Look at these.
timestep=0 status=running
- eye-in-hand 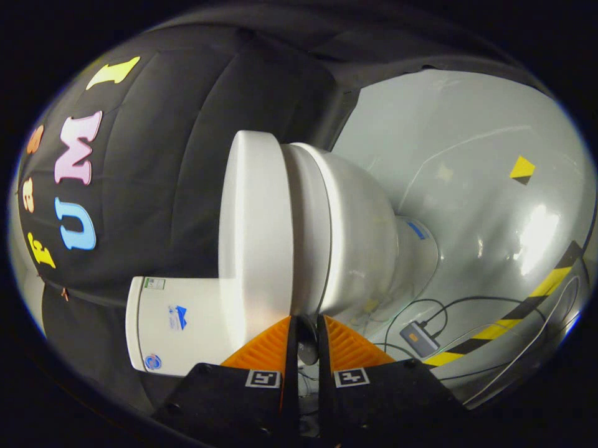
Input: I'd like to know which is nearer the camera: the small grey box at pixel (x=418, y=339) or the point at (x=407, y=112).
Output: small grey box at pixel (x=418, y=339)
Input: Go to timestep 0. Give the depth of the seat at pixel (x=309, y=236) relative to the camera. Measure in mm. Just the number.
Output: 136
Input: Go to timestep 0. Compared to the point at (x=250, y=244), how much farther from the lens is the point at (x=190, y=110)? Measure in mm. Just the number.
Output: 407
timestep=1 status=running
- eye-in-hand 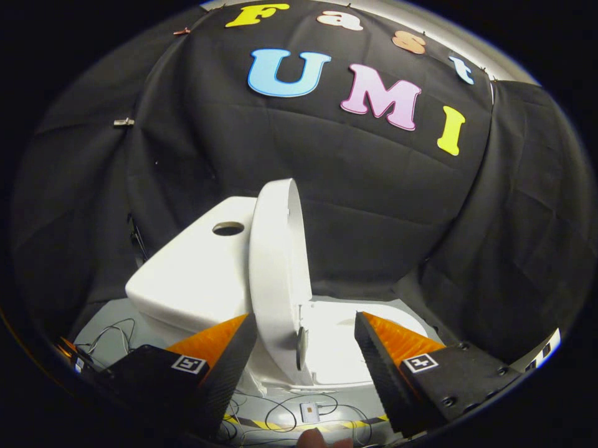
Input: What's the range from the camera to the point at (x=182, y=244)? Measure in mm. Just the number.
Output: 241
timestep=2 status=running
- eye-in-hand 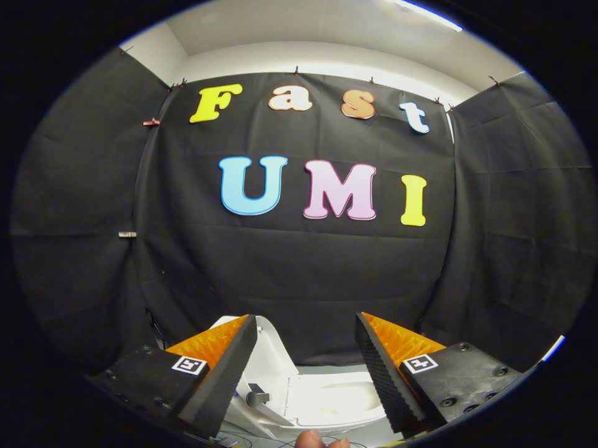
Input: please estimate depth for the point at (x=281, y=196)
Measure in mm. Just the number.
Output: 908
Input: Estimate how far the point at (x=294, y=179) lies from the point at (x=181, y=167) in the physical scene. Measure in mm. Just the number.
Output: 593
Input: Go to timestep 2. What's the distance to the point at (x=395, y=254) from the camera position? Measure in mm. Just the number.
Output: 926
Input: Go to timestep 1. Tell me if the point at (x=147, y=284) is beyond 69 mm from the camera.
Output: Yes.
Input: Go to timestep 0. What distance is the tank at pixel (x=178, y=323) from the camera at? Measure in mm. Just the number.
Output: 354
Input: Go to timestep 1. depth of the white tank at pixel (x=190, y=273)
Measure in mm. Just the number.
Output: 190
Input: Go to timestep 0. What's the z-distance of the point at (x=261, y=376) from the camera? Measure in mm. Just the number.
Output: 59
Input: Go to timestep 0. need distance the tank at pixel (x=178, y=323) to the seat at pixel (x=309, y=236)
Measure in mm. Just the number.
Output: 439
